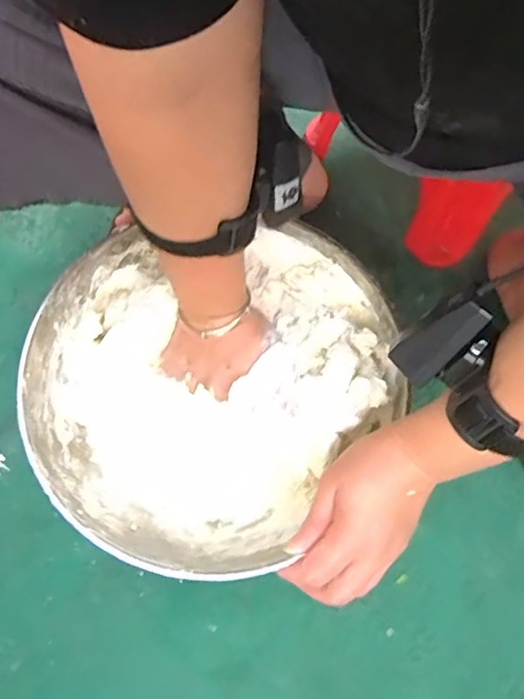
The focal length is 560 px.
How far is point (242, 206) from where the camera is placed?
1.134 feet

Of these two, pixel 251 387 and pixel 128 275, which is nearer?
pixel 251 387

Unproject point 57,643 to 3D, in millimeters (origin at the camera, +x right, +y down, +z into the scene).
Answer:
(-164, 235, 450)

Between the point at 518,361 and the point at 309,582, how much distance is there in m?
0.204

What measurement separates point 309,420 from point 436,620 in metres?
0.198

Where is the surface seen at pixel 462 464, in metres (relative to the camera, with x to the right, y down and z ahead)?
(0.128, 0.074, 0.358)

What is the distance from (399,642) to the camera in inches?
17.93

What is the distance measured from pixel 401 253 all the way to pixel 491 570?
1.049 feet

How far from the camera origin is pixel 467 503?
1.653 ft

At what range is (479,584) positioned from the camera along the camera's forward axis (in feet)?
1.550

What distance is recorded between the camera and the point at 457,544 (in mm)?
488

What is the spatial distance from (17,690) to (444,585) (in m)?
0.351

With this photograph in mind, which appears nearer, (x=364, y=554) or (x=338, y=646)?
(x=364, y=554)

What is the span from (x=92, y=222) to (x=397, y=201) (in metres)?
0.336

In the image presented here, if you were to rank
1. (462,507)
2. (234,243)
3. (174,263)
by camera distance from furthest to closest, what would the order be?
(462,507) → (174,263) → (234,243)

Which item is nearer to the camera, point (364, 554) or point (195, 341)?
point (364, 554)

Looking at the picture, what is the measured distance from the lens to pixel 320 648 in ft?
1.495

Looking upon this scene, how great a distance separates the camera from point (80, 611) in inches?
18.11

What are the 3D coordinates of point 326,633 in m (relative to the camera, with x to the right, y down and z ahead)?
(0.053, 0.232, 0.460)

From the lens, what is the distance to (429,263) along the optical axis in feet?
1.912

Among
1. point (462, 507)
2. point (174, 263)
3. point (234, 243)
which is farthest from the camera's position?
point (462, 507)

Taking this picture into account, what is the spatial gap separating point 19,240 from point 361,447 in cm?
43.0

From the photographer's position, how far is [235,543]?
462 mm
